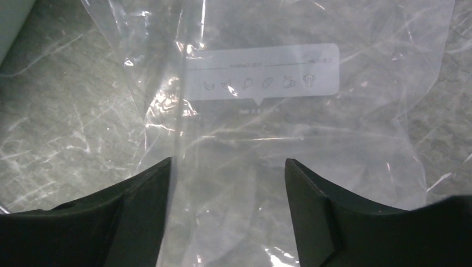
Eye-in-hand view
**What's the sideways correction so the jaws line up with the white printed label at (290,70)?
Options: right 1.8in | left 1.8in**
right 1.8in

